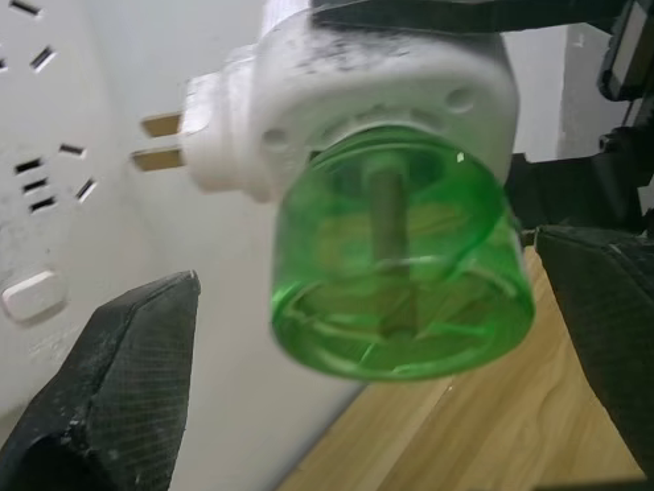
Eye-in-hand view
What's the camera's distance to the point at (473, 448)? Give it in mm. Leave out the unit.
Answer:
329
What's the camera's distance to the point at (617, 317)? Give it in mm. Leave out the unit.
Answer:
75
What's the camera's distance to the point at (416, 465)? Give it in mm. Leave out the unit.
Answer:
321
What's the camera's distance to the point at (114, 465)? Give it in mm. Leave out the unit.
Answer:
64
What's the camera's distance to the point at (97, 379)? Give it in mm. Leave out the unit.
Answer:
65
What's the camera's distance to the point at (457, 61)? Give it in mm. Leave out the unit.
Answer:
88
